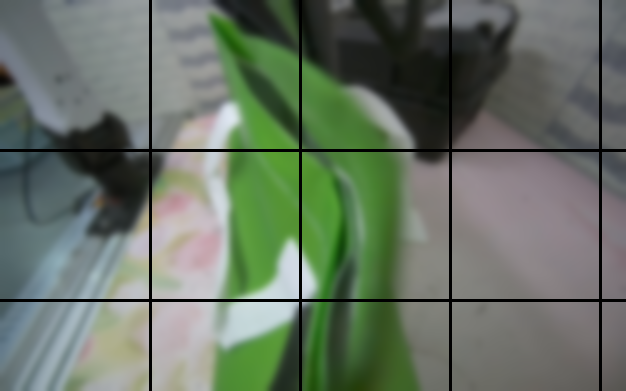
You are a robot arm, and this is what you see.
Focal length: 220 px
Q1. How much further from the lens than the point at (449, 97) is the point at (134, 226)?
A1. roughly 2.9 inches

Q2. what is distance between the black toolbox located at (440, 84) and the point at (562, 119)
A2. roughly 10.5 inches

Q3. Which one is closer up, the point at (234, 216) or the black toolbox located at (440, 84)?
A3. the point at (234, 216)

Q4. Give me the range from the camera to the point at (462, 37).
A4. roughly 10.6 inches

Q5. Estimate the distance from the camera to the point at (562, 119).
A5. roughly 14.6 inches

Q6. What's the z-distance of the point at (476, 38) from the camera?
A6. roughly 10.5 inches

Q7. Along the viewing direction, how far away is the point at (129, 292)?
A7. roughly 11.6 inches

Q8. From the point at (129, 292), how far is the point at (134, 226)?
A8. roughly 4.7 inches

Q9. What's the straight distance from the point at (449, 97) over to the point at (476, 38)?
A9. roughly 2.5 inches

